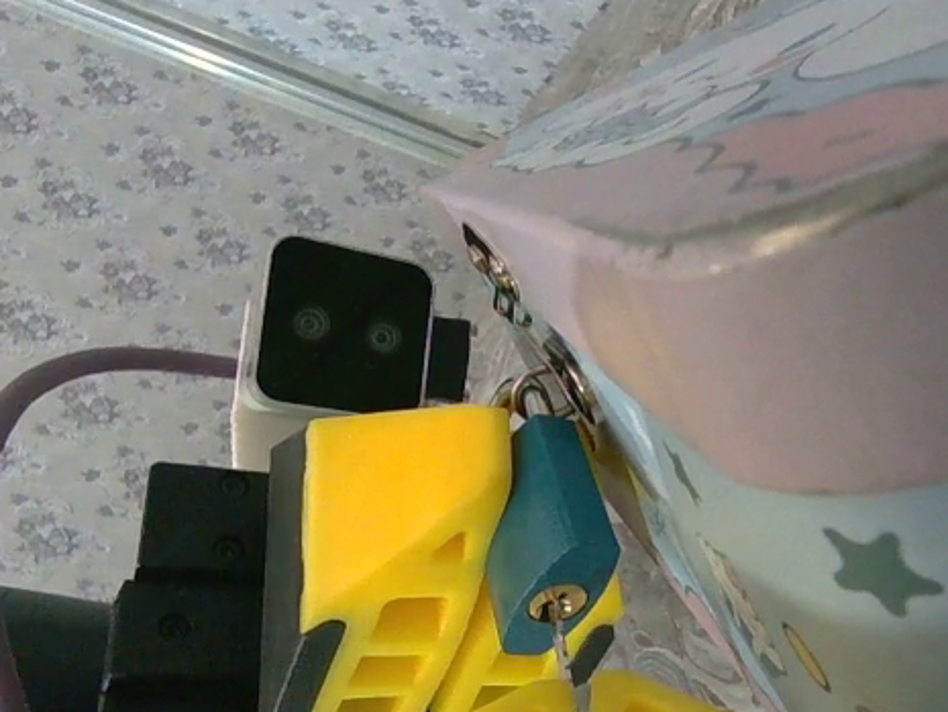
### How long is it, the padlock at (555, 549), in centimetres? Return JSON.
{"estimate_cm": 3.4}

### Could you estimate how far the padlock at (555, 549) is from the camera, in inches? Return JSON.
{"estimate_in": 4.2}

